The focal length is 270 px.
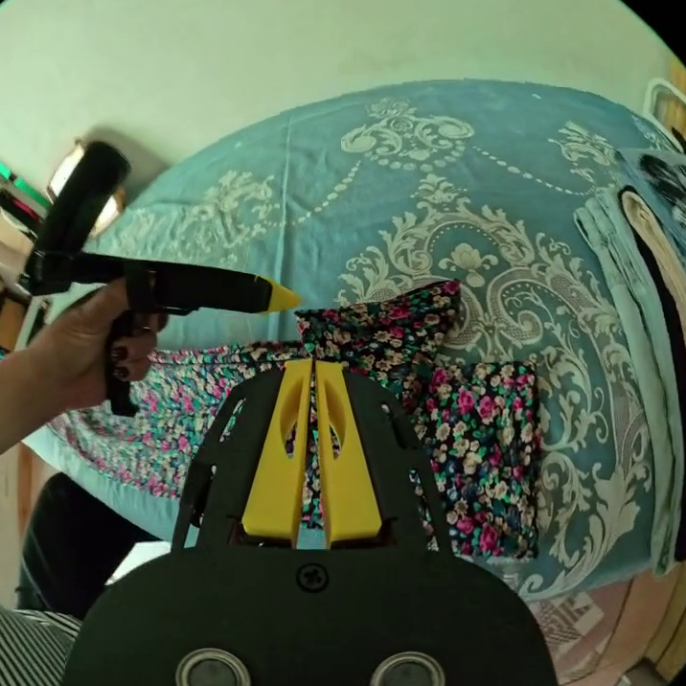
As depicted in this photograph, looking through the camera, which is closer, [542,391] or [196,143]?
[542,391]

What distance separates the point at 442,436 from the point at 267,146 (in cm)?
69.3

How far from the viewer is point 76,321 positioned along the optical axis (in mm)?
117

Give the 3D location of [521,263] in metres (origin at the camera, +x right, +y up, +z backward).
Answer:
(0.202, 0.091, -0.265)

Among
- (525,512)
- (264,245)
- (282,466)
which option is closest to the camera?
(282,466)

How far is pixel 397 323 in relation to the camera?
0.842ft

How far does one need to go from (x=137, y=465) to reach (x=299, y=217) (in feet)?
1.450

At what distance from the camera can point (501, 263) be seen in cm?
27.2

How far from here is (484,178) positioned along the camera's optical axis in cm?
33.1

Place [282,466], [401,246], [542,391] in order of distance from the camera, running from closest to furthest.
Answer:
[282,466], [542,391], [401,246]

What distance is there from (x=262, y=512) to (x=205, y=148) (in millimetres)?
1008

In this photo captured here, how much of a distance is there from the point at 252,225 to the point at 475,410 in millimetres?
430

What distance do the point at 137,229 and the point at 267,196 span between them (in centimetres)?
49.6

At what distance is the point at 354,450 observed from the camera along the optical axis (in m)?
0.077

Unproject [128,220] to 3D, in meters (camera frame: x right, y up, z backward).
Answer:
(-0.700, 0.438, -0.678)

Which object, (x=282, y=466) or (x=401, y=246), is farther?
(x=401, y=246)

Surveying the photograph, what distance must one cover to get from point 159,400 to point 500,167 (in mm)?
617

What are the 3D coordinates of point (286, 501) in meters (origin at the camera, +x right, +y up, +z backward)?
(-0.014, -0.040, -0.060)

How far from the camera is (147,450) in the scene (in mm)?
286

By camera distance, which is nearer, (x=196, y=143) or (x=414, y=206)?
(x=414, y=206)

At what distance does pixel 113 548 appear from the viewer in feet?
1.006

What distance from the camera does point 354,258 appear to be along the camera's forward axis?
0.331 meters

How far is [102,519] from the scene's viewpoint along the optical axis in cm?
32.1
